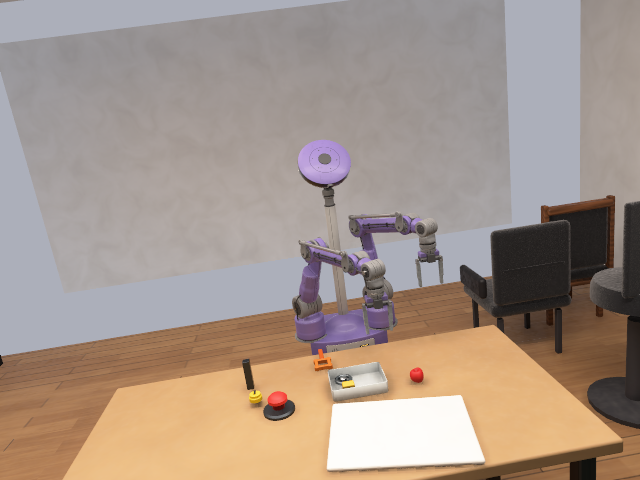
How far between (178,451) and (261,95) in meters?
5.485

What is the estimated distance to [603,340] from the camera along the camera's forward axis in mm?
3543

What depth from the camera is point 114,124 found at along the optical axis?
20.592 feet

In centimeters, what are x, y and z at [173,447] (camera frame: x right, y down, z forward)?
(-52.4, 74.2, 165.2)

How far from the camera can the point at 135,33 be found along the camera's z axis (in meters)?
6.042

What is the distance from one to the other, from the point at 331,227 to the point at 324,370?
0.655 metres

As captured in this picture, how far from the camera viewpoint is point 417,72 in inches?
255.75

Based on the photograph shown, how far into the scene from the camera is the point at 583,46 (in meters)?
4.606

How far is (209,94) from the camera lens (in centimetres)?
630.3

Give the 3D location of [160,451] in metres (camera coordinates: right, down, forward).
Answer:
(-0.566, 0.751, 1.640)

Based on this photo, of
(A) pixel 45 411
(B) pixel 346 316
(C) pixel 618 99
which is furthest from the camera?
(C) pixel 618 99

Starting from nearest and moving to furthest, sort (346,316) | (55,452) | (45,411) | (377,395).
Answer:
(377,395) < (346,316) < (55,452) < (45,411)

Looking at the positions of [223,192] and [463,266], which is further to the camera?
[223,192]

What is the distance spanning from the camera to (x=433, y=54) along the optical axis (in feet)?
21.194

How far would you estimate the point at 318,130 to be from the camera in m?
6.552

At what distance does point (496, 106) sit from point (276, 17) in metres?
3.354

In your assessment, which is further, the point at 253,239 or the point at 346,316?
the point at 253,239

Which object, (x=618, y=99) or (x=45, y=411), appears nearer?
(x=45, y=411)

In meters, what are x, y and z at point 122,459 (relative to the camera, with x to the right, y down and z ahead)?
(-0.695, 0.772, 1.626)

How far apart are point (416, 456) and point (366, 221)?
1.056 meters

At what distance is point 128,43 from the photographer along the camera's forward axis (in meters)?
6.062

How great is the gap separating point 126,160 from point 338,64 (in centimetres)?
321.8

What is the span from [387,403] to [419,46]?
5.859 meters
